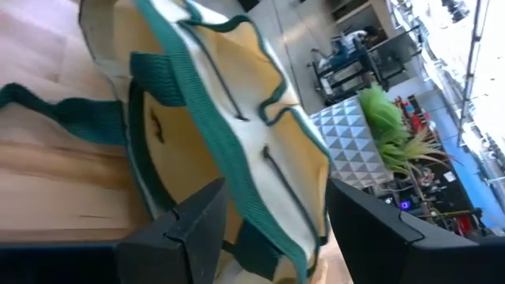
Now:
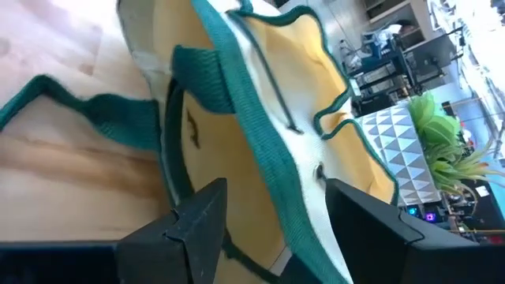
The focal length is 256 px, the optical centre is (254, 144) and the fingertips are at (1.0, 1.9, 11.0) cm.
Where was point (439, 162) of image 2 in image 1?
[386, 145]
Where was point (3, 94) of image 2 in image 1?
out of view
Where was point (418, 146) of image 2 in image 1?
[368, 132]
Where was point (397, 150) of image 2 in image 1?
[350, 137]
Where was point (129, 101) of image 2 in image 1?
[94, 103]
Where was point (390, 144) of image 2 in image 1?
[345, 133]
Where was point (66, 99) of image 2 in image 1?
[35, 103]
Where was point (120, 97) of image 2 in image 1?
[86, 100]
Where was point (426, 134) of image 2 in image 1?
[374, 121]
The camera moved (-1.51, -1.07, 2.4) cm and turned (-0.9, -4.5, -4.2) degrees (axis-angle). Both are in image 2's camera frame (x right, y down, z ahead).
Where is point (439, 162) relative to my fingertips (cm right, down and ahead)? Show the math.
In image 1: (386, 145)
Lens distortion: small
With the camera's turn undone = (386, 145) rotated by (0.9, 4.5, 4.2) degrees = (412, 152)
Disparity in x = 412 - 439 = -27 px
Pixels from centre = 412 - 254 = 158 px
Depth = (focal length * move right - pixels from centre * move ahead) / disparity = (256 * (-1.51) - 158 * 2.4) / (-27) = (-386.56 - 379.2) / (-27) = -765.76 / (-27) = 28.4 cm
Right of the camera ~ 20.7 cm
Down from the camera ~ 2.1 cm
Offset = (right, down, depth) - fingertips = (20.7, 2.1, 28.4) - (1.0, 1.9, 11.0) = (19.7, 0.2, 17.4) cm
Would closing now pinch that exact spot? no
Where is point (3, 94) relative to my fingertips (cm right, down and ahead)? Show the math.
In image 1: out of view, so can't triangulate
Depth ~ 11.0 cm
Right of the camera = (x - centre x) * depth / focal length = (3 - 254) * 11.0 / 256 = -10.8 cm
Down from the camera = (y - centre y) * depth / focal length = (94 - 144) * 11.0 / 256 = -2.1 cm
Offset = (right, down, depth) - fingertips = (-10.8, -2.1, 11.0) - (1.0, 1.9, 11.0) = (-11.8, -4.0, 0.0) cm
Would closing now pinch that exact spot? no
